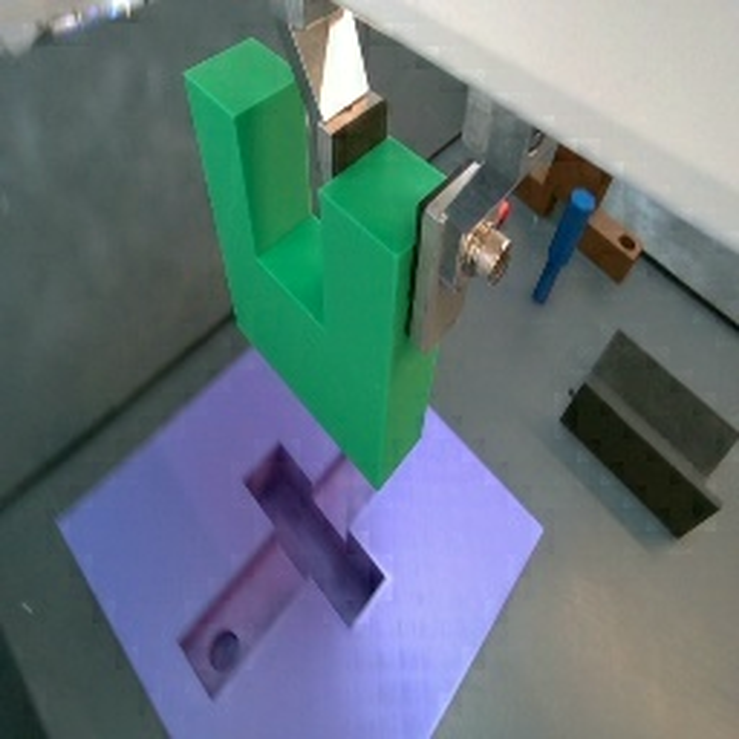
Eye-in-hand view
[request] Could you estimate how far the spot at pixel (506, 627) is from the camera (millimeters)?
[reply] 336 mm
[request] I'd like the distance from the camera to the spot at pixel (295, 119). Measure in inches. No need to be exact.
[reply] 7 in
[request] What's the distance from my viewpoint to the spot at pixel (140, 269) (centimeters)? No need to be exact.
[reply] 38 cm
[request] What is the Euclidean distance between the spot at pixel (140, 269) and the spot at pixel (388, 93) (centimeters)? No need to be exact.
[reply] 32 cm
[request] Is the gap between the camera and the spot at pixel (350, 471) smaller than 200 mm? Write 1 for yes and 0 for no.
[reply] 0
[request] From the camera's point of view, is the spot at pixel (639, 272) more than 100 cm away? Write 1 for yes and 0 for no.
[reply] 0
